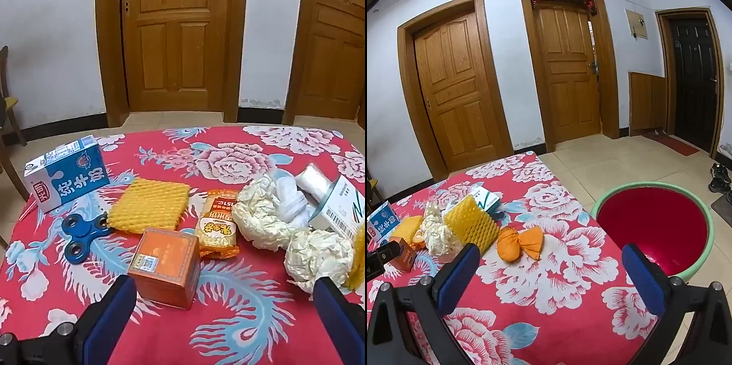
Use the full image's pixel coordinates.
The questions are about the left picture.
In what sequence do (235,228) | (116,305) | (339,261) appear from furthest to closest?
(235,228), (339,261), (116,305)

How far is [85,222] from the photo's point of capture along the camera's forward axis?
10.26 inches

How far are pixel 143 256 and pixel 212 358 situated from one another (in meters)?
0.09

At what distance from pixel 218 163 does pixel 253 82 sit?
146.2 centimetres

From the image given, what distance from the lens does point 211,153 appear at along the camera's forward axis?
372 millimetres

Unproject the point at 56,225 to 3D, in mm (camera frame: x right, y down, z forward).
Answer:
(-162, 48, 275)

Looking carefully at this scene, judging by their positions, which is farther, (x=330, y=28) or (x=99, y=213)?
(x=330, y=28)

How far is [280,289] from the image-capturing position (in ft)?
0.61

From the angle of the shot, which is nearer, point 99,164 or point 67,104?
point 99,164

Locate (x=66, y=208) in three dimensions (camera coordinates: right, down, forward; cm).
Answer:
(-15.8, 3.0, 29.8)

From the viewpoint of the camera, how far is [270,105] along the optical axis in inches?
65.42

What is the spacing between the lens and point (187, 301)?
0.17 m

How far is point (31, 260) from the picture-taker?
0.23m

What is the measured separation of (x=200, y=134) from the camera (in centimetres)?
42.7

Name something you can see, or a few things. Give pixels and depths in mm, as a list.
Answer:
- orange box (166, 266): 163 mm
- counter (229, 345): 153 mm
- milk carton (68, 176): 292 mm

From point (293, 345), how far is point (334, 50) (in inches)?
85.21

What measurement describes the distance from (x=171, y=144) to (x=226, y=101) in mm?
1416

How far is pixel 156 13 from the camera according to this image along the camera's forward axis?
1.50 meters
